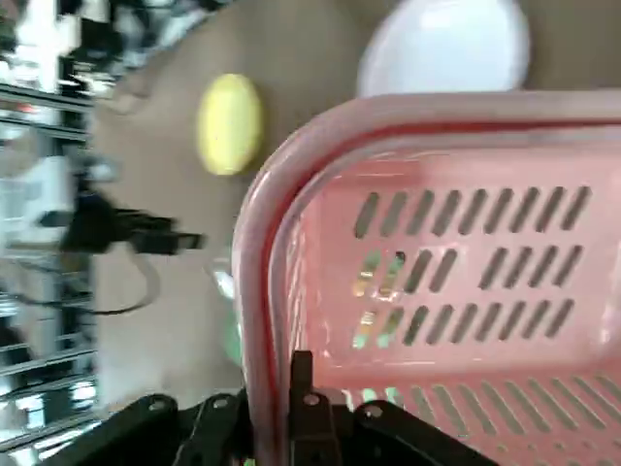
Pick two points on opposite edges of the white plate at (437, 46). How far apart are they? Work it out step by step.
Physical span ≈ 18.3 cm
Opposite edges: (367, 48), (528, 42)
Apparent span = √((528 - 367)² + (48 - 42)²) = 161 px
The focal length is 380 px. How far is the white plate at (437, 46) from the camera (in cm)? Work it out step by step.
Depth = focal length · physical span / apparent span = 380 · 18.3 / 161 = 43.2 cm
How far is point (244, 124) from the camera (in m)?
0.675
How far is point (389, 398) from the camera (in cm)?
25.5
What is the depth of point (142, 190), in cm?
100.0
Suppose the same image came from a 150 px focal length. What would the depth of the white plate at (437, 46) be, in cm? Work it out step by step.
Depth = focal length · physical span / apparent span = 150 · 18.3 / 161 = 17.0 cm
